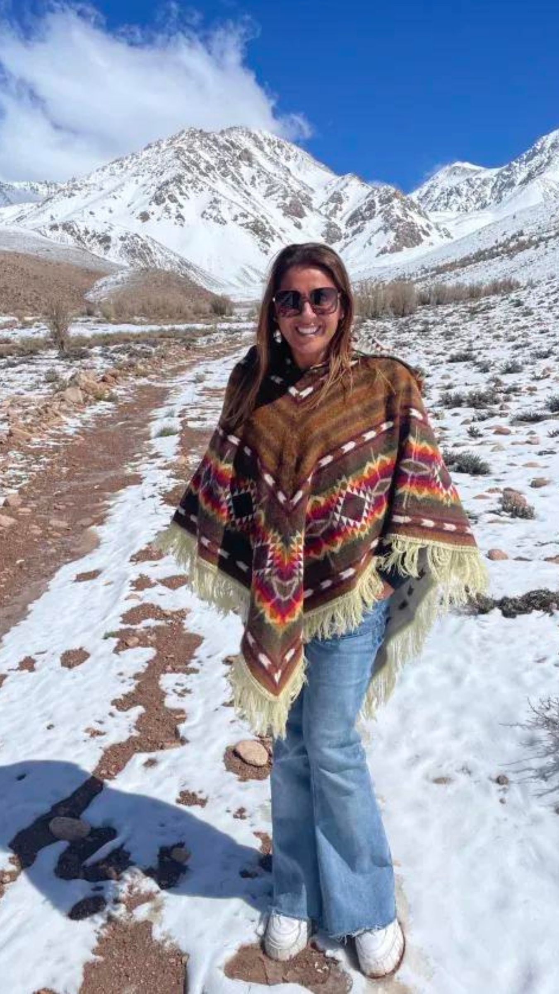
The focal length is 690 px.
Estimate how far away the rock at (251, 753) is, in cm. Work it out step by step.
Opposite edges: (234, 752), (269, 752)
Actual size ≈ 17.3 cm
Apparent size = 269 - 234 = 35 px
Depth = focal length · actual size / apparent size = 690 · 17.3 / 35 = 341.1 cm
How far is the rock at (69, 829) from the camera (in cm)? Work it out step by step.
Opposite edges: (49, 825), (90, 832)
Actual size ≈ 18.3 cm
Apparent size = √((90 - 49)² + (832 - 825)²) = 42 px
Depth = focal length · actual size / apparent size = 690 · 18.3 / 42 = 300.6 cm
